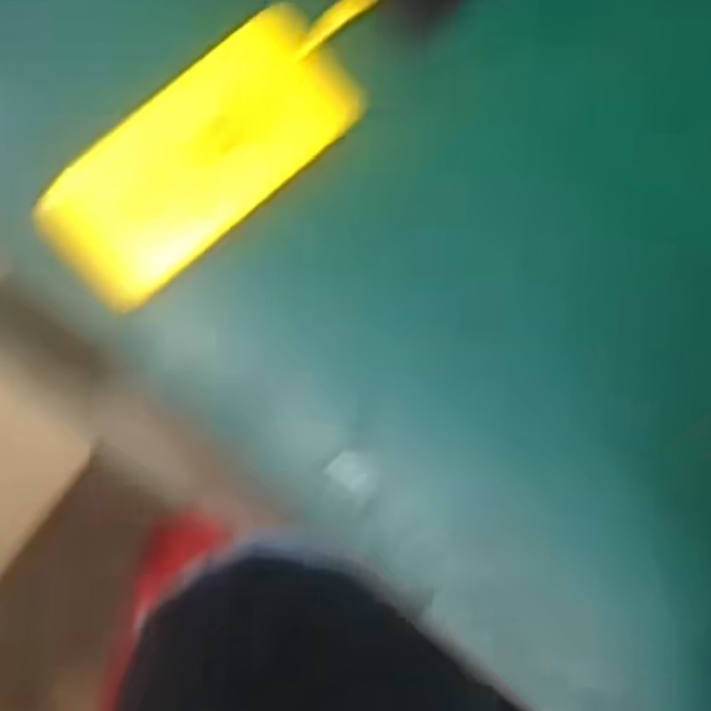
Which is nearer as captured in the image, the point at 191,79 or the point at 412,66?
the point at 191,79

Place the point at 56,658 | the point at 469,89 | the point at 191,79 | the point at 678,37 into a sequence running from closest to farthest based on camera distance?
the point at 191,79 < the point at 678,37 < the point at 469,89 < the point at 56,658

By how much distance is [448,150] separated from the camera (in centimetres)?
61.0

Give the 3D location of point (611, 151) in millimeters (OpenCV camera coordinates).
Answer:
(154, -123, 579)

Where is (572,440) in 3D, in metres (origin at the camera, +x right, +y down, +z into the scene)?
(0.137, 0.054, 0.606)

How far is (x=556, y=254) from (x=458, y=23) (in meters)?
0.154

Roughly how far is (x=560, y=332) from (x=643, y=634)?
0.626 feet

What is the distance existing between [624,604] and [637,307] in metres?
0.182

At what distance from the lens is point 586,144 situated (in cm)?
58.4

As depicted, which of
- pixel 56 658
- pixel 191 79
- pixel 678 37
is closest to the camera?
pixel 191 79

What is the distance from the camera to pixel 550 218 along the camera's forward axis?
1.972 feet

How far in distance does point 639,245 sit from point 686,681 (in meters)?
0.259

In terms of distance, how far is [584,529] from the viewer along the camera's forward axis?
601mm

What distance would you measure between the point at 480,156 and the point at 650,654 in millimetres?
323

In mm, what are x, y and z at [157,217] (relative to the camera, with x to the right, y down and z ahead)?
(-94, -66, 445)

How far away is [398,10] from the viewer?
0.590 metres

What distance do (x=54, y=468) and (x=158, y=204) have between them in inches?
20.44

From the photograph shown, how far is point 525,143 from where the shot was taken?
597 millimetres

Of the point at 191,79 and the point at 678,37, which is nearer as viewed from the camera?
the point at 191,79

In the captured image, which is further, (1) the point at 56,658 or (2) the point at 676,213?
(1) the point at 56,658

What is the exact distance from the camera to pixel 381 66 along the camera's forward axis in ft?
1.976

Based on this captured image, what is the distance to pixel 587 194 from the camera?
0.590 meters

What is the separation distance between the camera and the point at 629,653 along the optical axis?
577mm
